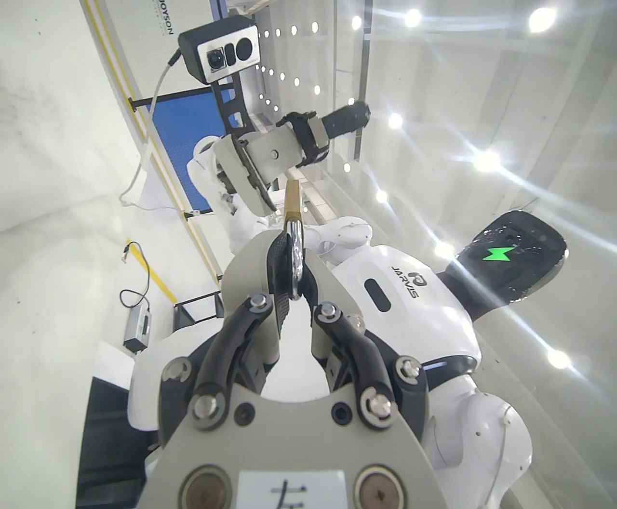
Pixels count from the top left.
the lock at 293,205 distance from viewpoint	0.13m.
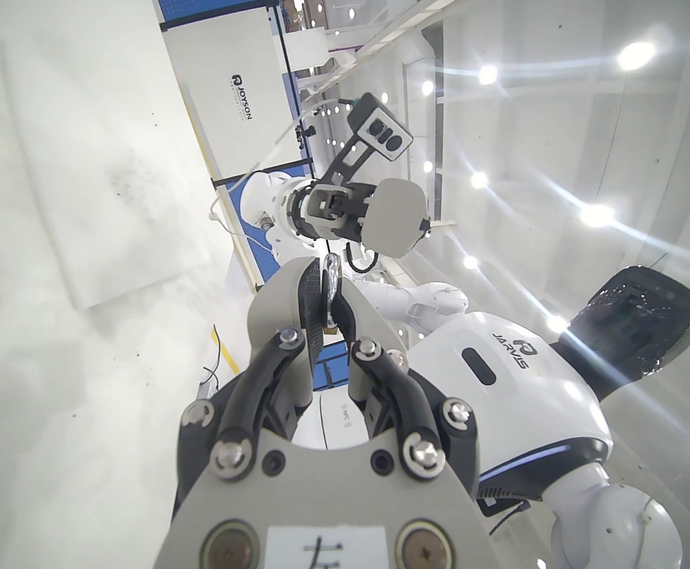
the point at 235,442 distance from viewpoint	0.06m.
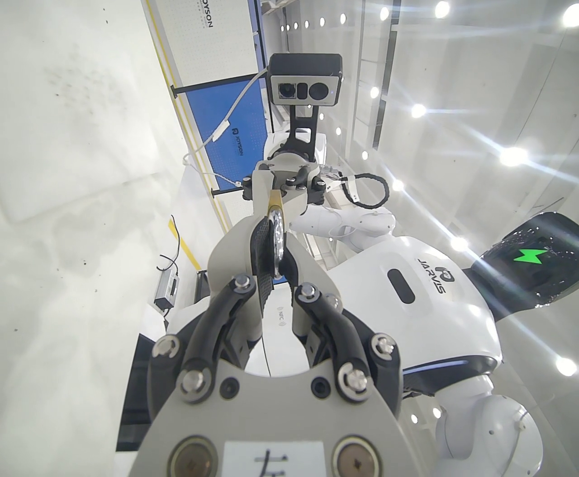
the point at 513,139 distance from viewpoint	2.53m.
